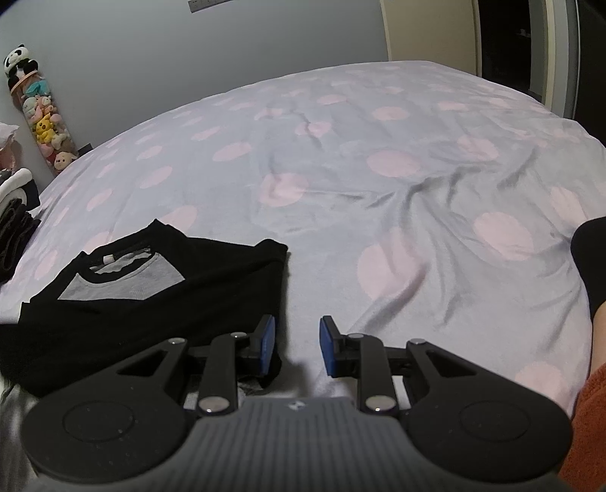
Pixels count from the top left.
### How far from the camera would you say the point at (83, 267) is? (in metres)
0.326 m

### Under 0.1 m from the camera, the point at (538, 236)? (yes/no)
no

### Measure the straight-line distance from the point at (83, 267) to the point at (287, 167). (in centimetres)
34.4 cm

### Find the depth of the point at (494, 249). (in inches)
9.2 in

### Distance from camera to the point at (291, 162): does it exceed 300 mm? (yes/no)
yes

